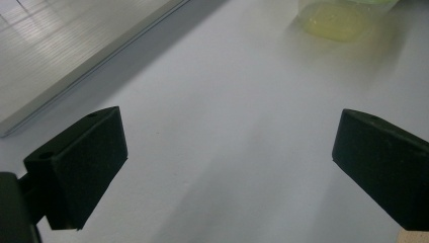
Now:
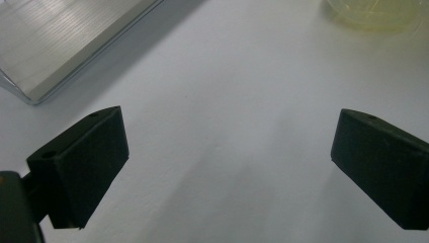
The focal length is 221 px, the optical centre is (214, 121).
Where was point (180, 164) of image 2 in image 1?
[148, 200]
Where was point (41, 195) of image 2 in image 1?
on the gripper
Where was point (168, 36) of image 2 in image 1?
[143, 72]
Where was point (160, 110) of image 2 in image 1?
[131, 146]
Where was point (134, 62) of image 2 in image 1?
[108, 96]
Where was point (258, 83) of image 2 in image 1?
[225, 121]
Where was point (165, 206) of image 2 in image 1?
out of view
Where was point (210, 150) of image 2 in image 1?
[178, 186]
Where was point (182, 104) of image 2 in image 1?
[153, 140]
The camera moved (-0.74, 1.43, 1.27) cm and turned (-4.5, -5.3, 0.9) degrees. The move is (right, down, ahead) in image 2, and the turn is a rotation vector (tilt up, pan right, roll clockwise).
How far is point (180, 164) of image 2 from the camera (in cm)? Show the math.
In image 1: (148, 200)
Lens distortion: small
With the camera's turn undone = (148, 200) rotated by (4.5, 5.3, -0.9) degrees = (172, 180)
Disparity in y = 180 - 164 = 16 px
Pixels from centre = 180 - 121 = 59 px
Depth = (focal length * move down - pixels from centre * move ahead) / disparity = (221 * 1.43 - 59 * 1.27) / 16 = (316.03 - 74.93) / 16 = 241.1 / 16 = 15.1 cm
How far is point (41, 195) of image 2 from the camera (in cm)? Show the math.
In image 1: it moves with the camera, so can't triangulate
Depth by eye: about 6.0 cm
